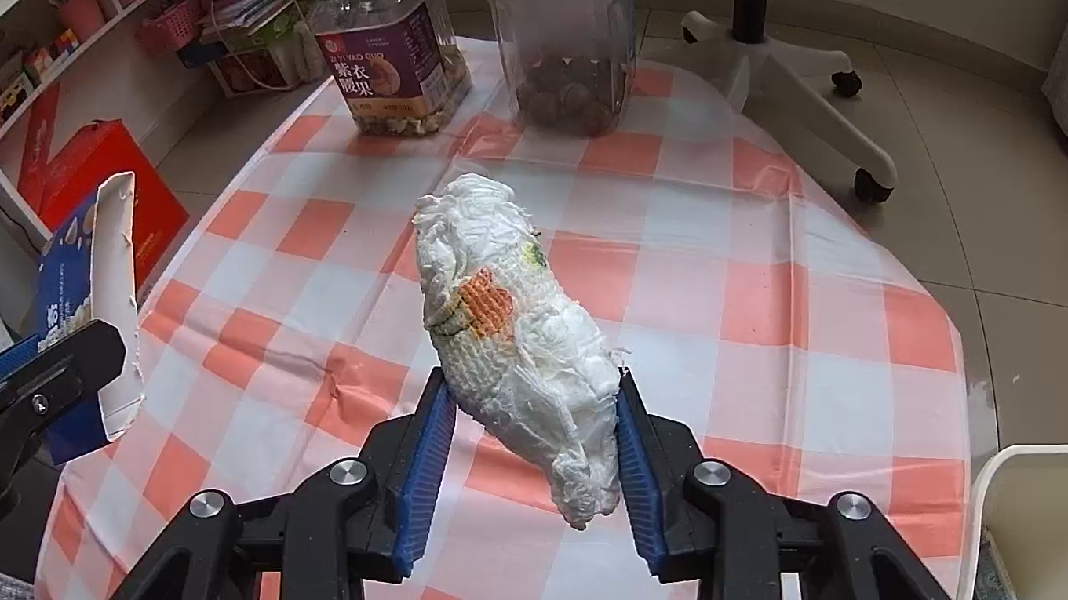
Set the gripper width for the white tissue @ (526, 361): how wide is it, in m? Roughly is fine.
0.04 m.
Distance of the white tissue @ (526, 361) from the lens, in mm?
102 mm.
